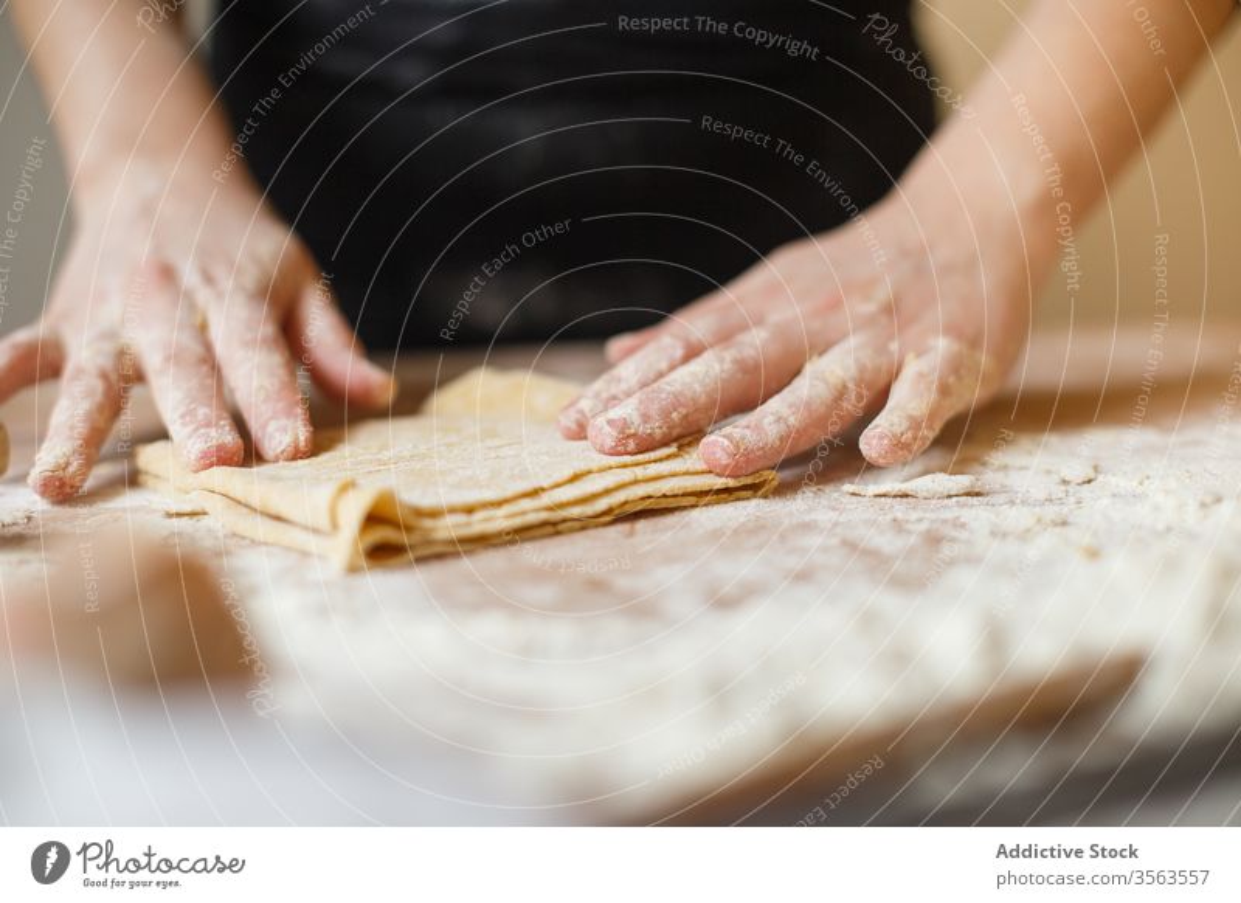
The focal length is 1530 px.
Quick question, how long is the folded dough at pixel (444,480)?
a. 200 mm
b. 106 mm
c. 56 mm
a
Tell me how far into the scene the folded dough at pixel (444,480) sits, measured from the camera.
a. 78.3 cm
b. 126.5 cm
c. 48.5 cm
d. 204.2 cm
c
